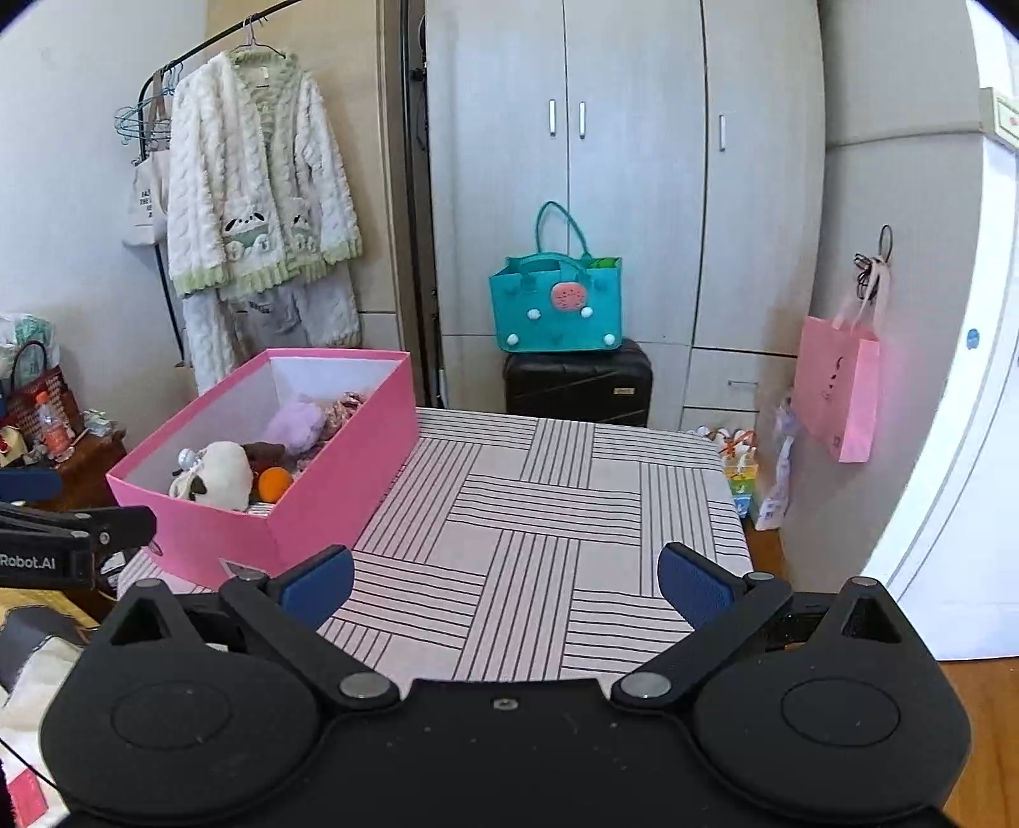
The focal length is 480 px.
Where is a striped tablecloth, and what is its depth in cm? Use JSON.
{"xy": [542, 510], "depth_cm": 43.3}
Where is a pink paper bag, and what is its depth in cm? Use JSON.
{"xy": [838, 389], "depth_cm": 78.9}
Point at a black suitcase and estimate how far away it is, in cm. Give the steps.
Location: (577, 383)
Edge pixels: (503, 373), (652, 384)
Apparent span = √((652 − 503)² + (384 − 373)²) = 149 px
Real span ≈ 33.6 cm
Depth = focal length × real span / apparent span = 480 × 33.6 / 149 = 108.2 cm
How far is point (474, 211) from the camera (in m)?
1.070
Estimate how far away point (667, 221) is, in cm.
101.5
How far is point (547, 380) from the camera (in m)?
1.045
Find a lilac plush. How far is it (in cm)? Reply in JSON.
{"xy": [297, 418], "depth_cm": 46.1}
